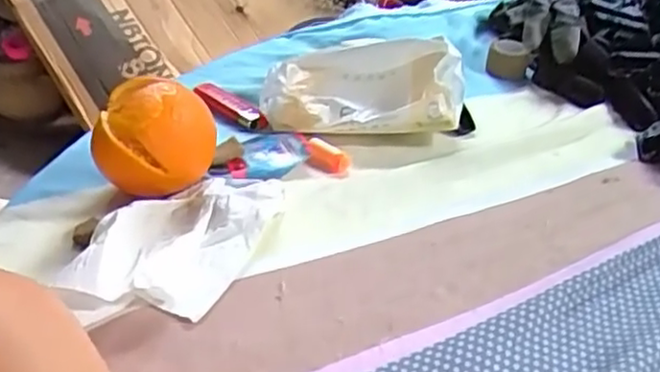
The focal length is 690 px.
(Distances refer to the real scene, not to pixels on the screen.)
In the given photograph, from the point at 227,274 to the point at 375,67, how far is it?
24.7 centimetres

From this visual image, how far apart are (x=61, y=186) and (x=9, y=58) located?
83.41 inches

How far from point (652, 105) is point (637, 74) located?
3.1cm

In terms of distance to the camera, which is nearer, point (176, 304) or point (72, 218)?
point (176, 304)

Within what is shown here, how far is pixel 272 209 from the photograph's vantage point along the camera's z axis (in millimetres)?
420

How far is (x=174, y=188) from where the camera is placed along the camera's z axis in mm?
436

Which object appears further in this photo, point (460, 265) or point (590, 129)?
point (590, 129)

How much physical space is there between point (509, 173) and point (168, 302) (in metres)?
0.26

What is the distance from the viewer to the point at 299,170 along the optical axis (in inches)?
18.55

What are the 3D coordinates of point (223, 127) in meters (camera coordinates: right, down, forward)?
(-0.082, -0.045, 0.526)

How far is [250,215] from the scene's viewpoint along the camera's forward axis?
0.40 metres

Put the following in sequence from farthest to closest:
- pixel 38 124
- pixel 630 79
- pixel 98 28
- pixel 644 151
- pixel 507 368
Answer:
1. pixel 38 124
2. pixel 98 28
3. pixel 630 79
4. pixel 644 151
5. pixel 507 368

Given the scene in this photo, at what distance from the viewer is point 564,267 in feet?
1.29

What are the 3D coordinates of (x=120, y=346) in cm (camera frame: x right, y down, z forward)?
(-10.1, 7.7, 33.0)

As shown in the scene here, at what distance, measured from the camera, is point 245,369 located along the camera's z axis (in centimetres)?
32.0

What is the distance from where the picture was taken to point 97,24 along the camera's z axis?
6.928 ft

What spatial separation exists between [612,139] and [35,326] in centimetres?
44.3

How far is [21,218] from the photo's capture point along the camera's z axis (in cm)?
43.1

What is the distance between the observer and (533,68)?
64.9 cm

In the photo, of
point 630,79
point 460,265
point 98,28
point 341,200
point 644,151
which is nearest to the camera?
point 460,265

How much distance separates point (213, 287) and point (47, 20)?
2086mm

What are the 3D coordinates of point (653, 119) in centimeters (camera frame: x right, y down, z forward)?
(26.4, -5.4, 55.9)
